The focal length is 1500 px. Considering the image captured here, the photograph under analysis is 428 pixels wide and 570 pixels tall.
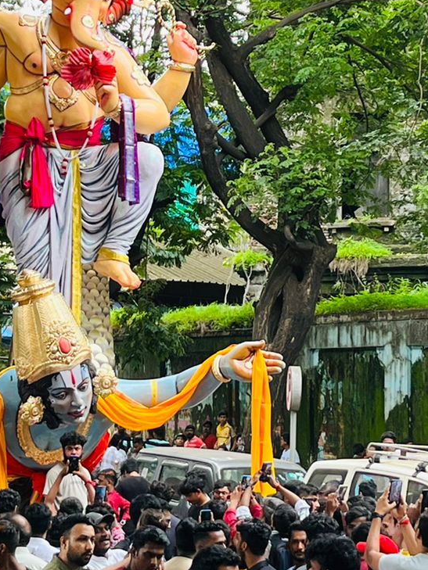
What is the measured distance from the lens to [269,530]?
7952 mm

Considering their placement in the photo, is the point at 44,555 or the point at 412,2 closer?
the point at 44,555

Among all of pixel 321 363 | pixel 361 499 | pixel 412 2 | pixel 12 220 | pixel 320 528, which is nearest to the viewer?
pixel 320 528

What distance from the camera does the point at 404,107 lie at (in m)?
20.0

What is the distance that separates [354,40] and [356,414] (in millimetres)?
7648

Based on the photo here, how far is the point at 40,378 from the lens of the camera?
1482 centimetres

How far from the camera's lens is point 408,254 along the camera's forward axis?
28870 millimetres

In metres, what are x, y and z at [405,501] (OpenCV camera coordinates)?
(1.48, 1.67, 11.80)

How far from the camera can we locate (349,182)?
64.2 ft

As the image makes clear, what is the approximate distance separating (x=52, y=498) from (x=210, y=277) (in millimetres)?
22744

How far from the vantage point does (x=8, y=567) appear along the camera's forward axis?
23.6 feet

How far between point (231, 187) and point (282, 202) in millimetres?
931

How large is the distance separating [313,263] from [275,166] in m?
1.92

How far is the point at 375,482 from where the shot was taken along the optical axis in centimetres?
1284

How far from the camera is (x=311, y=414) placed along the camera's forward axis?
87.3ft

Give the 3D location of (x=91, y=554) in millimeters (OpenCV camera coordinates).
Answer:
(-569, 1245, 7048)

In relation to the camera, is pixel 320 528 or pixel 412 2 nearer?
pixel 320 528

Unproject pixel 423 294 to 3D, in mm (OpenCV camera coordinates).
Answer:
(3390, 147, 24465)

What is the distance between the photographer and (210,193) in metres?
23.7

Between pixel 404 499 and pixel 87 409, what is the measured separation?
164 inches

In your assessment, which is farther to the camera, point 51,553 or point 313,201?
point 313,201

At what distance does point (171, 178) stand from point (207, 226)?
2.25 m

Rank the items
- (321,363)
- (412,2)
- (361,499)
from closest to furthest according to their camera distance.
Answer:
(361,499) < (412,2) < (321,363)
